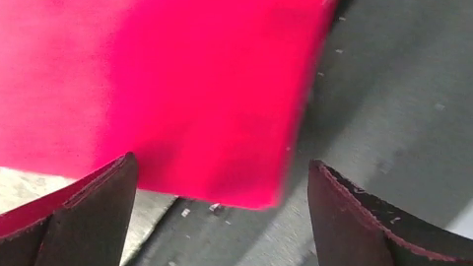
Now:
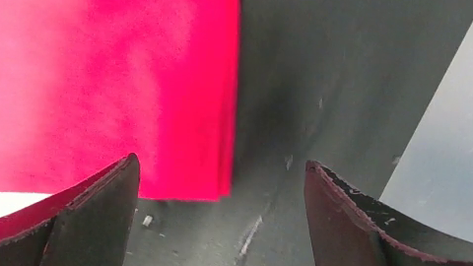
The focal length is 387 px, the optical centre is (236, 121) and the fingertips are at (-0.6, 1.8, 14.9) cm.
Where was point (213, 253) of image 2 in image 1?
[278, 247]
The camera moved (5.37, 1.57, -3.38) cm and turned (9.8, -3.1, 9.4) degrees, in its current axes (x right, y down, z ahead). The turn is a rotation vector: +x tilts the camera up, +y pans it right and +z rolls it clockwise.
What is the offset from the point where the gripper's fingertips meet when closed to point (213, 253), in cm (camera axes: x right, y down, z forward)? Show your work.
In image 1: (278, 247)
Lens distortion: small
With the camera's turn undone = (278, 247) rotated by (-9.8, 3.1, -9.4) degrees = (331, 315)
Shift in x = 331 - 213 = 118 px
Pixels from centre = 331 - 236 = 95 px
Depth = (focal length * move right - pixels from centre * move ahead) / shift = (387 * 5.37 - 95 * (-3.38)) / 118 = (2078.19 - (-321.1)) / 118 = 2399.29 / 118 = 20.3 cm
Right of the camera = (x - centre x) * depth / focal length = (213 - 236) * 20.3 / 387 = -1.2 cm
Down from the camera = (y - centre y) * depth / focal length = (253 - 121) * 20.3 / 387 = 6.9 cm
From the fingertips = (right, down, depth) - fingertips = (-1.2, 6.9, 20.3) - (-0.6, 1.8, 14.9) = (-0.6, 5.1, 5.4) cm
Between the fingers? no
